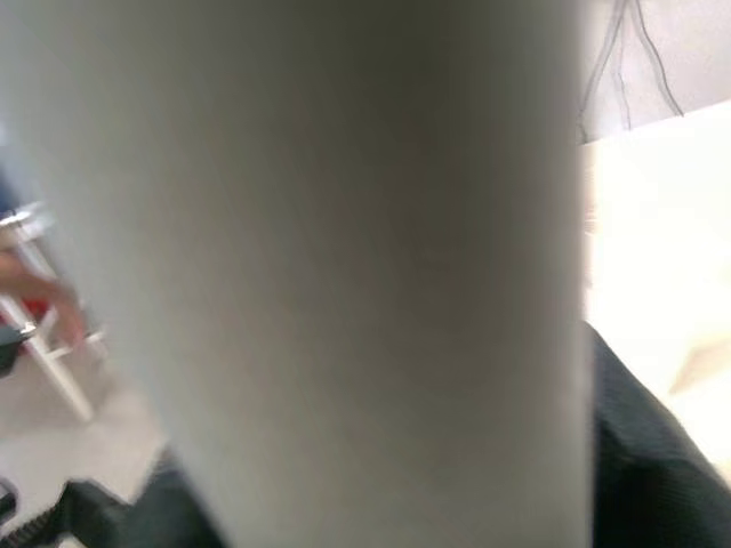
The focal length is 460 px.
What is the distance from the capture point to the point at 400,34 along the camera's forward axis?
42 mm

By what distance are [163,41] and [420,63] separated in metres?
0.02

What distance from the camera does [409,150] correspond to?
0.05 meters

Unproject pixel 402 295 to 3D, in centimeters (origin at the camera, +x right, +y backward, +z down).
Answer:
(0.4, -5.1, 0.3)

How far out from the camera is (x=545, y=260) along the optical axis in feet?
0.18

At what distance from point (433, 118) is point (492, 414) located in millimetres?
36

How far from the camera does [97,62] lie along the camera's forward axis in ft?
0.14

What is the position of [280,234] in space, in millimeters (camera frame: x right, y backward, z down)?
(-9, -48, -3)

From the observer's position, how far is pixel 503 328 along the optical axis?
0.05 metres

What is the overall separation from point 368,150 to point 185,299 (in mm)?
26

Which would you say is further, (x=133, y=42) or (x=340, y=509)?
(x=340, y=509)

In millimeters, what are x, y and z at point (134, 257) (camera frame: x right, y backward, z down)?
(-26, -51, -1)

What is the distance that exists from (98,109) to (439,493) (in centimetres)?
6.0

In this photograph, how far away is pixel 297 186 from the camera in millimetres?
46

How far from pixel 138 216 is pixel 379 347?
0.03 meters

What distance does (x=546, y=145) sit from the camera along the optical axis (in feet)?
0.16

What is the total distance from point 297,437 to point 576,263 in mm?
41

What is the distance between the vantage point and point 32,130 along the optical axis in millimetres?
47

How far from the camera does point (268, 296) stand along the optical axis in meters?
0.05
